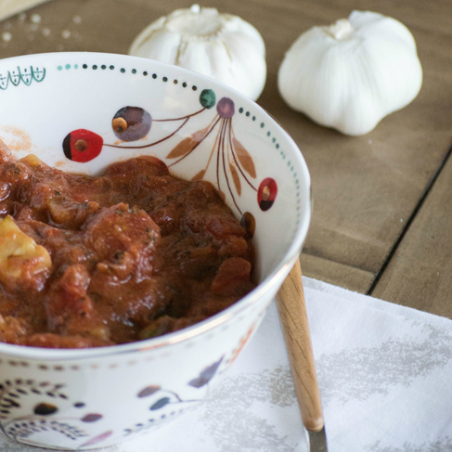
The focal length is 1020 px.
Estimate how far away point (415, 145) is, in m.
0.502
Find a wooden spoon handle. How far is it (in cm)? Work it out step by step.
Pixel: (300, 347)
Edge pixels: (298, 258), (313, 431)
Size in the image = sqrt((313 - 298)^2 + (431 - 258)^2) = 174 px
Real size: about 6.5 cm
Distance from the camera = focal length * real size / size in the image = 1020 * 6.5 / 174 = 38.1 cm
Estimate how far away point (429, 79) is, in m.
0.542
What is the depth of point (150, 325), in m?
0.346
